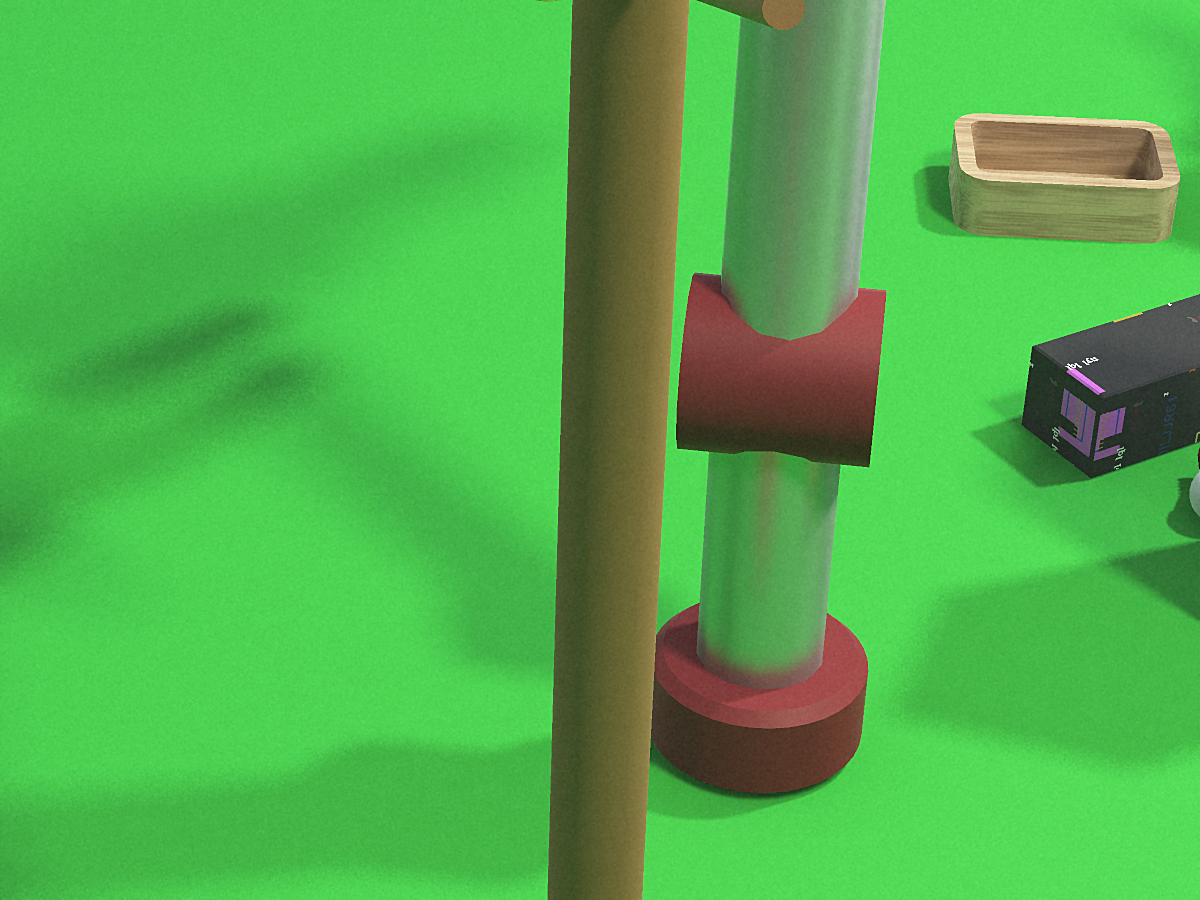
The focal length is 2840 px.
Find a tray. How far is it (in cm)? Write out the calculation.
Position in the image: (1063, 178)
Edges: (949, 172), (1178, 183)
Apparent size = √((1178 − 949)² + (183 − 172)²) = 229 px
Physical size ≈ 10.0 cm
Depth = focal length × physical size ÷ apparent size = 2840 × 10.0 ÷ 229 = 124.0 cm
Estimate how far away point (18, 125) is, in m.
1.318
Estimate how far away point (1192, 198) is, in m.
1.293
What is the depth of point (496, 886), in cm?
89.4
